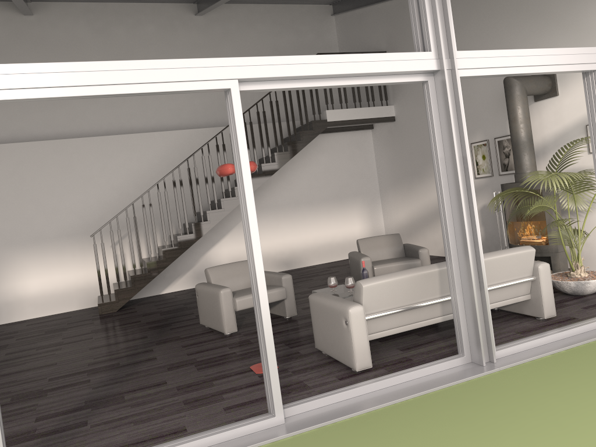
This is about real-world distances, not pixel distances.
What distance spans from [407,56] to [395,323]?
2.13 m

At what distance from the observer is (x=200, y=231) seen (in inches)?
349

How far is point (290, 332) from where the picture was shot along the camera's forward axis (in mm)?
5583

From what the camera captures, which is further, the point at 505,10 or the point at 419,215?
the point at 419,215

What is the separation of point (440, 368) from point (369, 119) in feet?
22.9

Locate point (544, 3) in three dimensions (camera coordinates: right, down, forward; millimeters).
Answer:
(3221, -2611, 6741)

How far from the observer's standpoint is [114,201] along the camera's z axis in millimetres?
9310

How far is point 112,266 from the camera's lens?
926 centimetres

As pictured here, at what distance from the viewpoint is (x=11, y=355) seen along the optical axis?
624 centimetres

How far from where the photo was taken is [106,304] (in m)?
8.27

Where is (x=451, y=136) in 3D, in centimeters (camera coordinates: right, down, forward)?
(113, -49, 377)

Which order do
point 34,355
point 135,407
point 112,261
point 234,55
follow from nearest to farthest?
1. point 135,407
2. point 34,355
3. point 112,261
4. point 234,55

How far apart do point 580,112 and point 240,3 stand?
7.57 metres

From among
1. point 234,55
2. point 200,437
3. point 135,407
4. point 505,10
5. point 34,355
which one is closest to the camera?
point 200,437

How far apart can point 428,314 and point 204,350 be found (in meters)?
2.35

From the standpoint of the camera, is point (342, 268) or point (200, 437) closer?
point (200, 437)

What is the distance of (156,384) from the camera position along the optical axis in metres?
4.44

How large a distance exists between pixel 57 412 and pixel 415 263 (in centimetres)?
445

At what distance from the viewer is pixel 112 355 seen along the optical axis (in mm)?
5620

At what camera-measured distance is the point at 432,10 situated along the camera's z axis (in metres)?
3.79

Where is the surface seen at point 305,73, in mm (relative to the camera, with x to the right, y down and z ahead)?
(52, -862, 3406)

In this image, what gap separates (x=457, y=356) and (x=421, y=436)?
112cm

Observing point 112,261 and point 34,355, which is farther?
point 112,261
